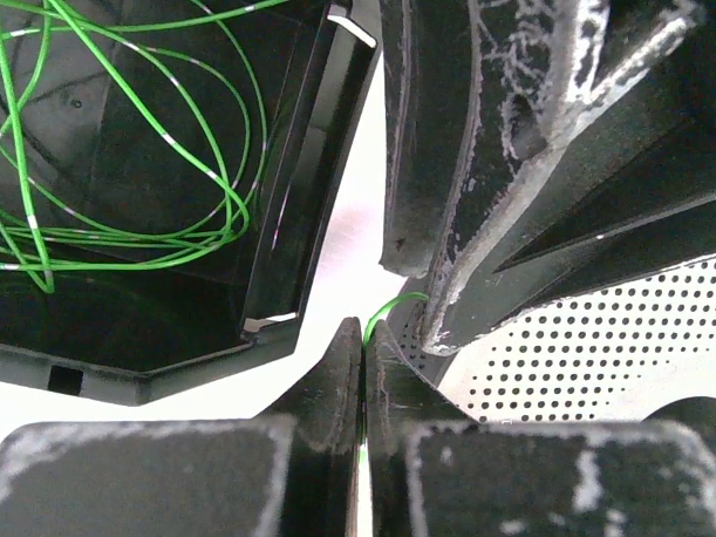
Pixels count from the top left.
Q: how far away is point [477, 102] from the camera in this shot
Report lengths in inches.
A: 2.8in
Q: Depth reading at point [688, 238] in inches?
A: 3.9in
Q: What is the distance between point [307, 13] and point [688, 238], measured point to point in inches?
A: 5.4in
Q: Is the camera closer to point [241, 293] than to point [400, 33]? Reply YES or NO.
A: NO
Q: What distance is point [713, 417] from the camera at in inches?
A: 6.6in
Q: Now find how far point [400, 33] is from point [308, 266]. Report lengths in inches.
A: 3.4in
